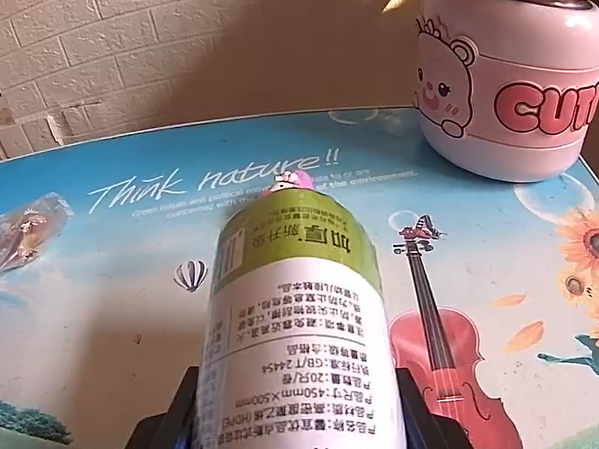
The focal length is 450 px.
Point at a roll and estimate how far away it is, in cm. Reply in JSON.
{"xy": [296, 388], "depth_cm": 8.3}
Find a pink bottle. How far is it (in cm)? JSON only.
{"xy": [509, 65], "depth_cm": 17.2}
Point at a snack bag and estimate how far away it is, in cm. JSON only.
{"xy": [17, 234], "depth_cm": 21.8}
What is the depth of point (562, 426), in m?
0.131
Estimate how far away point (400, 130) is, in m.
0.272
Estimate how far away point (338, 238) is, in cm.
11.1
